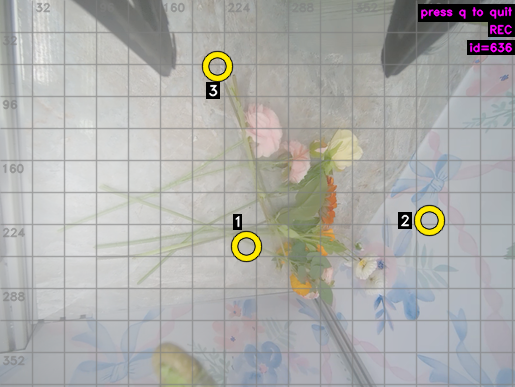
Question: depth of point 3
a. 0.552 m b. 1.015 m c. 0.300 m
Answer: c. 0.300 m

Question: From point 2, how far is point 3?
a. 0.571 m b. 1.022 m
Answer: a. 0.571 m

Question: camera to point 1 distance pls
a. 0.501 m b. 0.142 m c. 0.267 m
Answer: a. 0.501 m

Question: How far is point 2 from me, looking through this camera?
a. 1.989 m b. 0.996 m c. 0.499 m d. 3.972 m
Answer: c. 0.499 m

